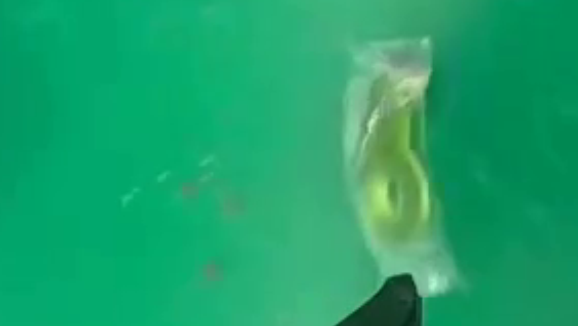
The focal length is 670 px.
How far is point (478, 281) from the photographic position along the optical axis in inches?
7.68

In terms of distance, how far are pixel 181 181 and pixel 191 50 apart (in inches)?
1.57

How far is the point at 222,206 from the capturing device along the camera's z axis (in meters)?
0.21

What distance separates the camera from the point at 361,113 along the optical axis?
0.636 ft

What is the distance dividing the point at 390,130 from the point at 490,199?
0.04 m

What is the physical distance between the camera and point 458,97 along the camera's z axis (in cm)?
18.6

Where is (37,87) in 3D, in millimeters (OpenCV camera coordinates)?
(-73, -22, 221)

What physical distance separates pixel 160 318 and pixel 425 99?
11.2cm

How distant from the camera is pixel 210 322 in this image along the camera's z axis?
22.3 cm

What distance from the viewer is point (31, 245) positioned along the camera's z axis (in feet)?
0.77

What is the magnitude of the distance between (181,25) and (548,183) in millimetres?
116

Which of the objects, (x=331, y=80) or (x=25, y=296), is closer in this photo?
(x=331, y=80)

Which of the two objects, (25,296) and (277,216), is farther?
(25,296)

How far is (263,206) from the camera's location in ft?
0.69

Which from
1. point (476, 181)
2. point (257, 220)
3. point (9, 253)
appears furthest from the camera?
point (9, 253)

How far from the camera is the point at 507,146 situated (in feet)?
0.60

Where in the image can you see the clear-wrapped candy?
(390,158)

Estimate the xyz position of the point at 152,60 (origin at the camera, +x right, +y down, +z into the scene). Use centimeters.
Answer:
(-3.8, -3.0, 20.9)
